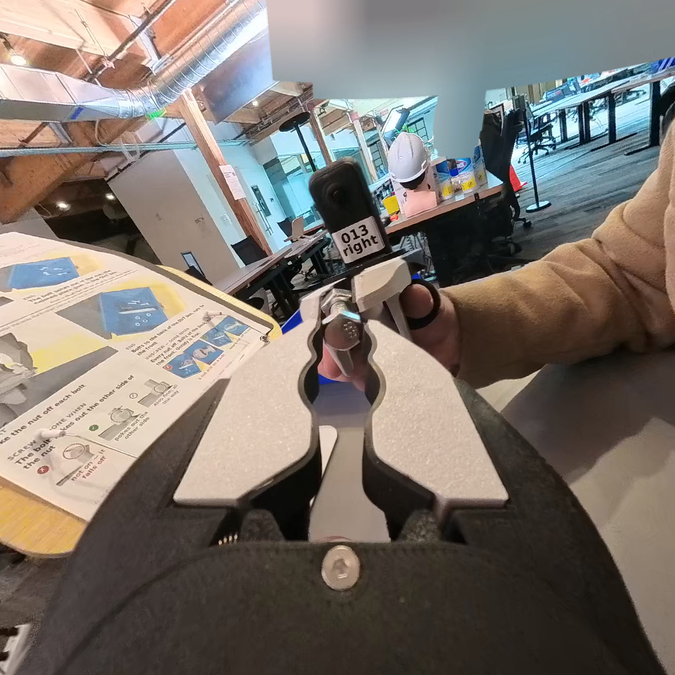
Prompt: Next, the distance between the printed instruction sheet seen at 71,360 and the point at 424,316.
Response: 33.5 cm

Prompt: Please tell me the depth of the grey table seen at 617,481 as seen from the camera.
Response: 25.8 cm

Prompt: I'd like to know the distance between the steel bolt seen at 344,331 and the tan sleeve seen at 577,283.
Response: 31.2 cm

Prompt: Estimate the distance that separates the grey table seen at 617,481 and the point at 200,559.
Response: 34.7 cm

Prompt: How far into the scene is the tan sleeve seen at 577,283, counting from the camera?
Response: 32.3 cm

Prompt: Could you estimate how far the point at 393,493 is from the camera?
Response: 6.7 cm

